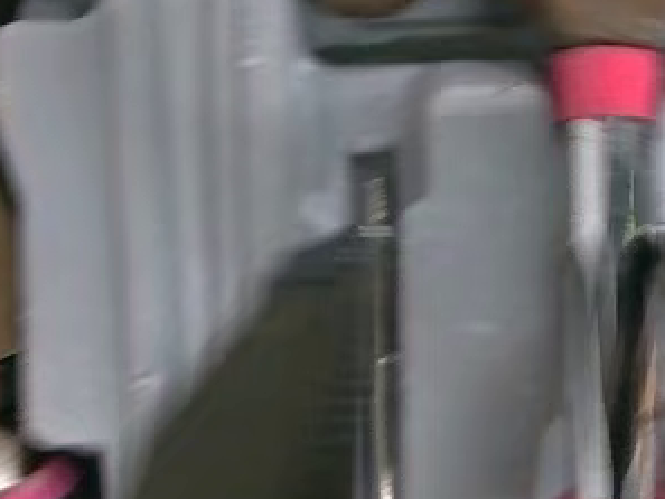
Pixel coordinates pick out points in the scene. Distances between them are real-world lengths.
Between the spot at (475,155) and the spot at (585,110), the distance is 0.6 inches.
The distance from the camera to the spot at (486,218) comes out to 4.3 inches.
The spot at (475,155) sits 4.3 inches from the camera.
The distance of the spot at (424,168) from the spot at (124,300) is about 1.6 inches.
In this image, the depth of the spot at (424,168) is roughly 4.3 inches.
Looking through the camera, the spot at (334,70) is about 4.3 inches away.
